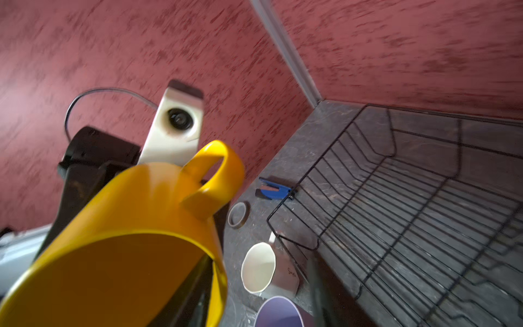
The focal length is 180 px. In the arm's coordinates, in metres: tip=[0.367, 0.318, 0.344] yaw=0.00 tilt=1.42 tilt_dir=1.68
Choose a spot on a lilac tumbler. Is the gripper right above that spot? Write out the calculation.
Lilac tumbler: pixel (278, 314)
Spot straight below the gripper: below the image
Error right in the image ≈ -0.135 m
Error up in the image ≈ 0.049 m
Image right, in the arm's axes = (cos(yaw), sin(yaw)) = (cos(0.00), sin(0.00)) = (1.000, 0.000)
Image up, in the arm's axes = (-sin(yaw), cos(yaw)) = (0.000, 1.000)
Move = error right × image right + error up × image up = -0.135 × (1.000, 0.000) + 0.049 × (0.000, 1.000) = (-0.135, 0.049) m
New position = tip + move = (0.367, 0.318) + (-0.135, 0.049) = (0.232, 0.367) m
Length of the move = √((-0.135)² + 0.049²) = 0.144 m
Lined up (within 0.02 m)? 0.144 ≥ 0.02, so no
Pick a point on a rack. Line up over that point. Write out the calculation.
Rack: pixel (406, 208)
Spot straight below the gripper: below the image
Error right in the image ≈ 0.115 m
Error up in the image ≈ 0.176 m
Image right, in the arm's axes = (cos(yaw), sin(yaw)) = (cos(0.00), sin(0.00)) = (1.000, 0.000)
Image up, in the arm's axes = (-sin(yaw), cos(yaw)) = (0.000, 1.000)
Move = error right × image right + error up × image up = 0.115 × (1.000, 0.000) + 0.176 × (0.000, 1.000) = (0.115, 0.176) m
New position = tip + move = (0.367, 0.318) + (0.115, 0.176) = (0.482, 0.494) m
Length of the move = √(0.115² + 0.176²) = 0.210 m
Lined up to begin with (within 0.02 m)? 0.210 ≥ 0.02, so no
